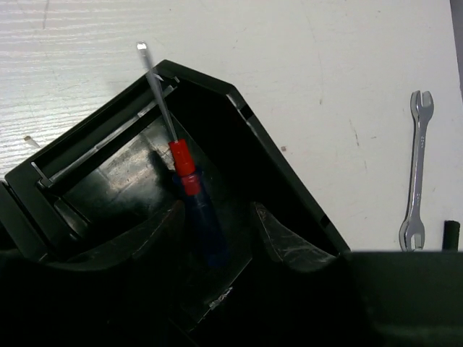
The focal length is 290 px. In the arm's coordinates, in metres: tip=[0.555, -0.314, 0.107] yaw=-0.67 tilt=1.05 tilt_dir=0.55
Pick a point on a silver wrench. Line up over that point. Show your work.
Silver wrench: at (412, 229)
Spot straight below the gripper: (196, 206)
Gap right in the image ~ 0.341 m
Gap up in the image ~ -0.040 m
Image right, in the arm's axes = (cos(yaw), sin(yaw)) = (cos(-0.67), sin(-0.67)) = (0.784, -0.621)
Image up, in the arm's axes = (-sin(yaw), cos(yaw)) = (0.621, 0.784)
Move = gap right * image right + gap up * image up = 0.341 * (0.784, -0.621) + (-0.040) * (0.621, 0.784) = (0.243, -0.243) m
New position = tip + move = (0.555, -0.314) + (0.243, -0.243) = (0.798, -0.557) m
Length of the move = sqrt(0.243**2 + (-0.243)**2) = 0.344 m
Lined up already (within 0.02 m)? 0.344 >= 0.02, so no
